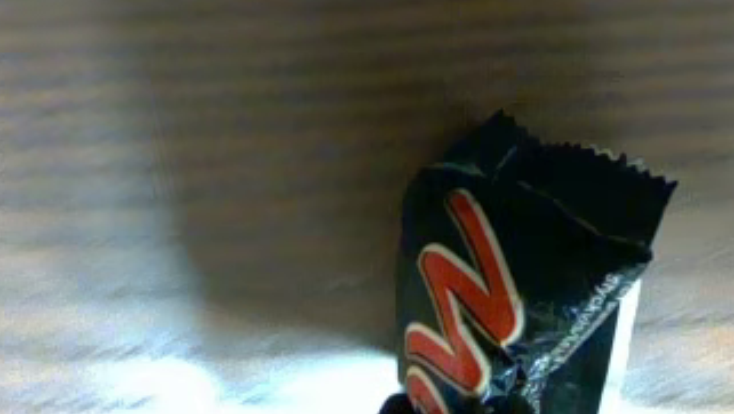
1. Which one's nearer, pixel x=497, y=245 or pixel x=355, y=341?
Pixel x=497, y=245
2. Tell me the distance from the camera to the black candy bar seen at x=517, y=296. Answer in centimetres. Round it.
8cm
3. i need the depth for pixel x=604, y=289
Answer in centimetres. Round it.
8cm
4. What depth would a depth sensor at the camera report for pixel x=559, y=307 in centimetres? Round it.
8cm
